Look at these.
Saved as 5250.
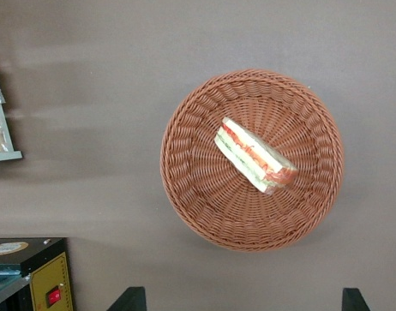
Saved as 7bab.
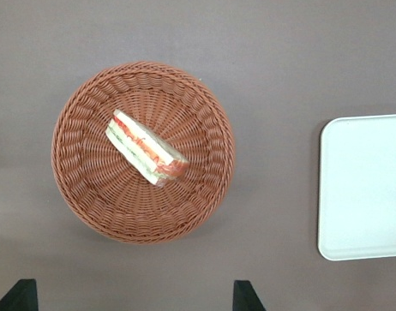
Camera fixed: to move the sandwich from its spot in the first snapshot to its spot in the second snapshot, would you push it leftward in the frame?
yes
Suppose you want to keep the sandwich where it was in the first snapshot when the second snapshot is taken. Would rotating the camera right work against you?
yes
